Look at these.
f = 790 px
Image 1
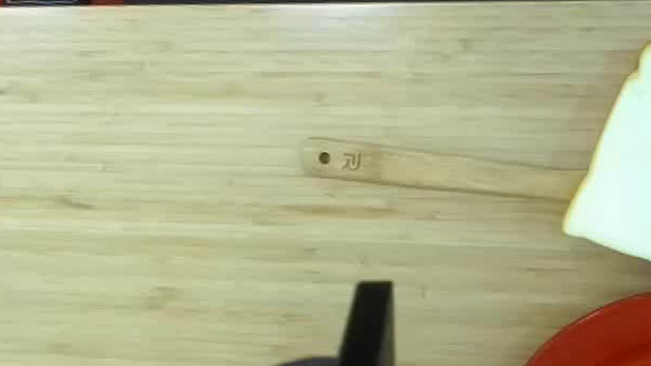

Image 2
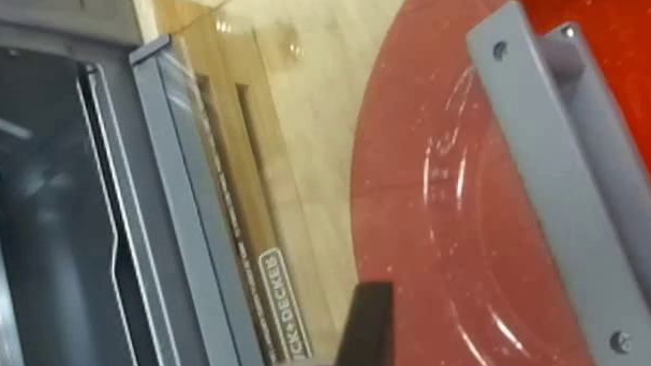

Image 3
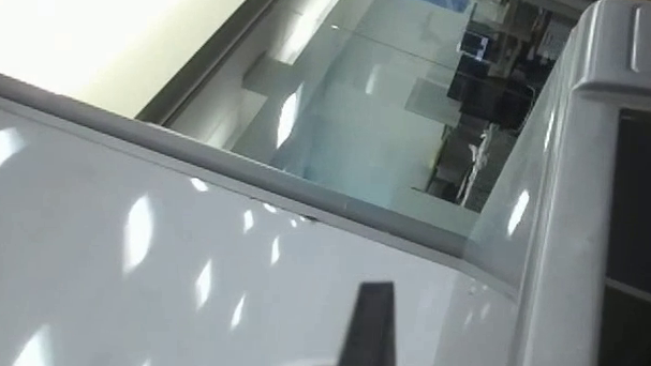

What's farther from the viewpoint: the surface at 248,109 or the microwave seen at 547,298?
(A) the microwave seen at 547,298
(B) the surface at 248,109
B
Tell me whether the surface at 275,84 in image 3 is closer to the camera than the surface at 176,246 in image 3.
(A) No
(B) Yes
A
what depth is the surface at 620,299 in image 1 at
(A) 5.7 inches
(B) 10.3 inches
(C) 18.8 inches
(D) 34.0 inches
C
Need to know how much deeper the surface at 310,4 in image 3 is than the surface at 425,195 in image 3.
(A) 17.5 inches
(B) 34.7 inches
B
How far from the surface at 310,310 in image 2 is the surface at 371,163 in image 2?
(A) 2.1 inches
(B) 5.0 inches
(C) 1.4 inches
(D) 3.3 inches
D
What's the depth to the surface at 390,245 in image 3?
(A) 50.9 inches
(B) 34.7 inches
B
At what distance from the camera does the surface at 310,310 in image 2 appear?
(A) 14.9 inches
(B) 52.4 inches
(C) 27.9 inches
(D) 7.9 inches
A
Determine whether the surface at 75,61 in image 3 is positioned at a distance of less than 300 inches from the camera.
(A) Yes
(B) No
A
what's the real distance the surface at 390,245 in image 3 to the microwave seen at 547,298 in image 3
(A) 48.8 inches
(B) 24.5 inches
B
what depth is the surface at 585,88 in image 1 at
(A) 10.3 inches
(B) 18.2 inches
B
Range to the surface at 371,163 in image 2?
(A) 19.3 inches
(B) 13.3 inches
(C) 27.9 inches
B
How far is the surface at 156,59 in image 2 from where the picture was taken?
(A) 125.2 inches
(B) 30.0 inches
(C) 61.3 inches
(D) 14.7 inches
D
